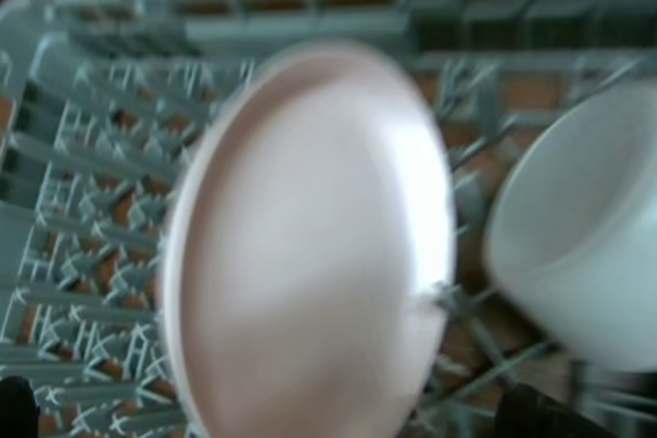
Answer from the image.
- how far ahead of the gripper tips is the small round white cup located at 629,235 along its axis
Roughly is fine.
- Approximately 86 mm.
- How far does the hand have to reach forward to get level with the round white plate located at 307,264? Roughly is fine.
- About 141 mm.
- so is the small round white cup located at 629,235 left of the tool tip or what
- no
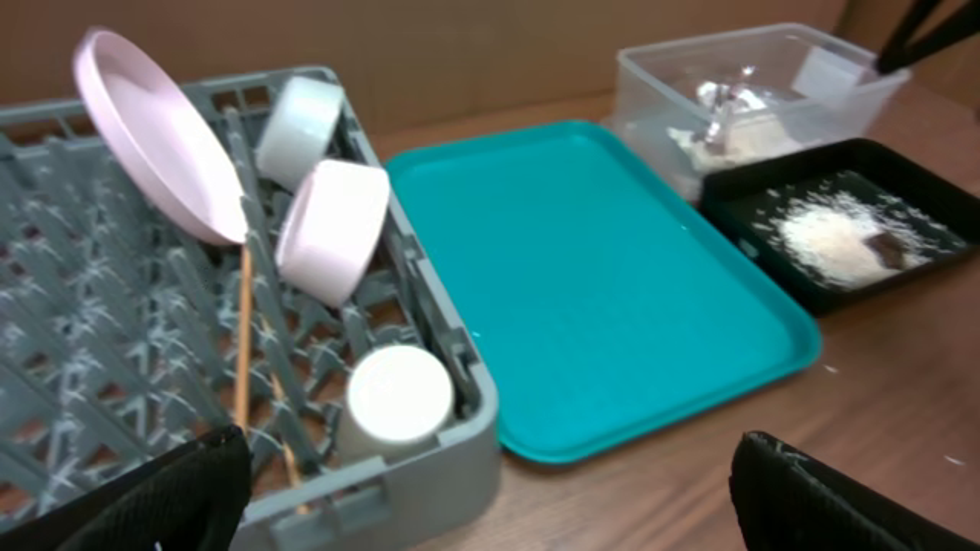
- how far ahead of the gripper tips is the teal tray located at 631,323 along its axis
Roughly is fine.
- Approximately 307 mm.
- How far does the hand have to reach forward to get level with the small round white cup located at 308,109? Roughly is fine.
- About 399 mm.
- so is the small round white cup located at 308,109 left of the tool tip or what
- yes
